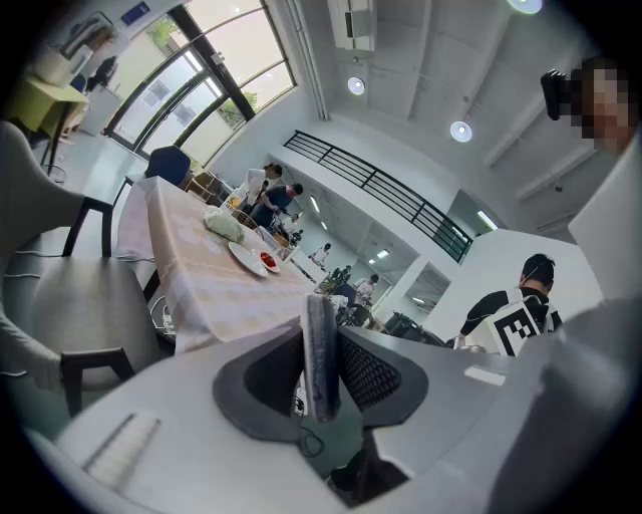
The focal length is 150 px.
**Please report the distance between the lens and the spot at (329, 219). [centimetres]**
515.6 centimetres

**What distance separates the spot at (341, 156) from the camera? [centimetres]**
388.8 centimetres

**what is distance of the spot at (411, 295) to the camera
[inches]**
172.4 inches

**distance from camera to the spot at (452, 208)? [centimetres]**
335.5 centimetres

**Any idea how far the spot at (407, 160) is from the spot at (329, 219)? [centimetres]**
305.7 centimetres

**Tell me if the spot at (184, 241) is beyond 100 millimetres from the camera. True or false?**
True

